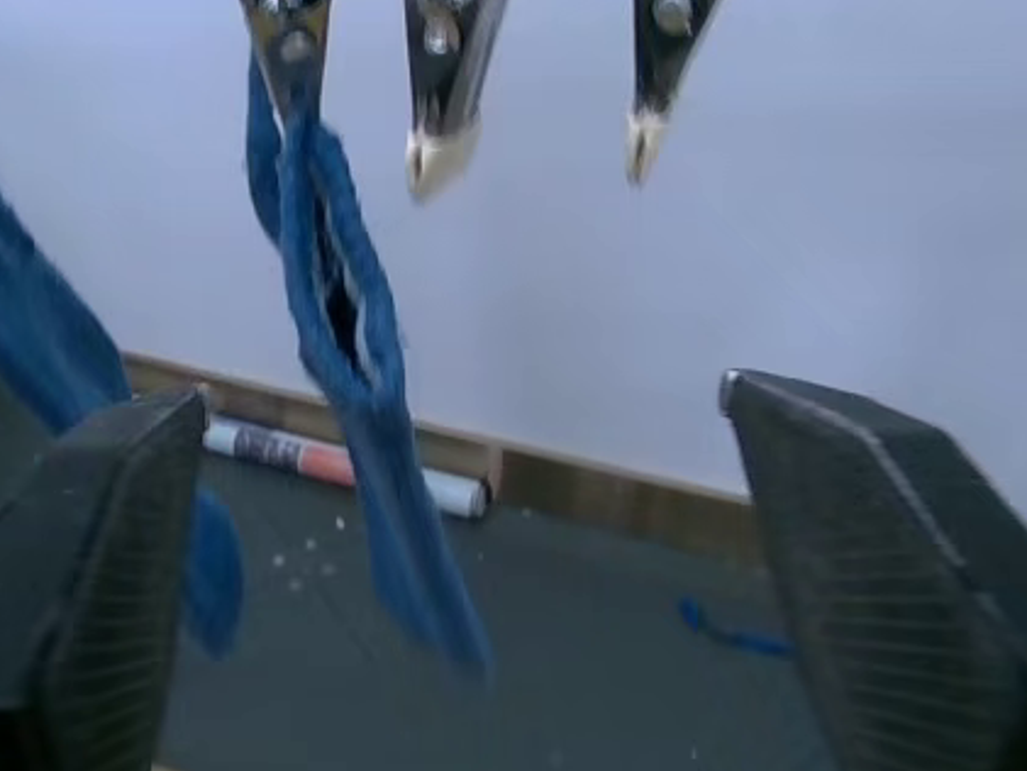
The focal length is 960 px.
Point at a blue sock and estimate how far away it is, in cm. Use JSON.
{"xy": [301, 181], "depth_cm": 26.1}
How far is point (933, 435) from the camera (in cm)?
7.9
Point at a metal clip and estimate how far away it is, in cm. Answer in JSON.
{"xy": [452, 10], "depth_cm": 24.2}
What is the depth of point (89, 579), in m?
0.07
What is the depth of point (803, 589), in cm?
8.6
